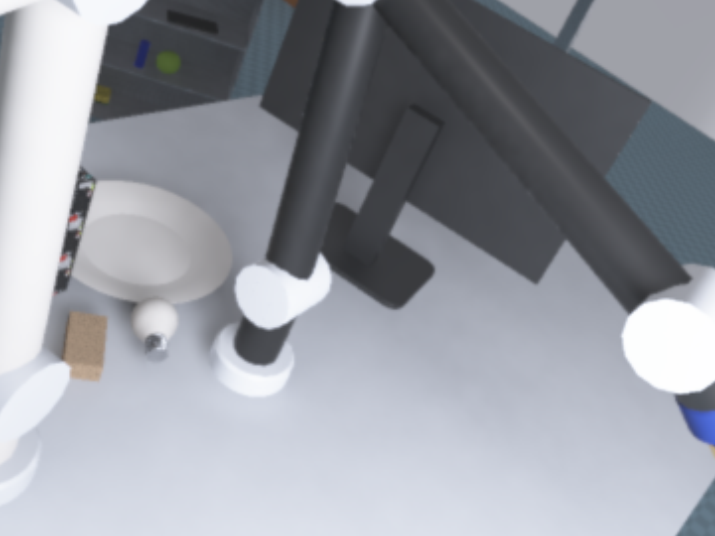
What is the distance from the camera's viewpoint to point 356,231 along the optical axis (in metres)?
1.402

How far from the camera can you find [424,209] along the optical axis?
4.464 feet

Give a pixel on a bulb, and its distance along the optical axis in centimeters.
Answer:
(155,326), 109.0 centimeters

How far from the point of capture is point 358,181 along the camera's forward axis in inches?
64.16

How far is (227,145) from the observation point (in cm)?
155.5

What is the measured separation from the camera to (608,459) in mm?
1290

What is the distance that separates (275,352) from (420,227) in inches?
21.51

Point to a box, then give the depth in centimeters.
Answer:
(84, 346), 105.3 centimeters

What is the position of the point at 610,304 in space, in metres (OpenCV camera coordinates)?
(0.463, 0.066, 1.628)

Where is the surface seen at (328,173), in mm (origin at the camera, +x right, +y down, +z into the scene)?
(-31, -104, 967)

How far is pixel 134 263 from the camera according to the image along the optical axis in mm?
1226

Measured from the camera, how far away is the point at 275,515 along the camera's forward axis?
1005mm

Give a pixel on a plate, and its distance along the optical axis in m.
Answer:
(149, 245), 1.267 m

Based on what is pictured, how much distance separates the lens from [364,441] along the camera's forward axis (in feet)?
3.737
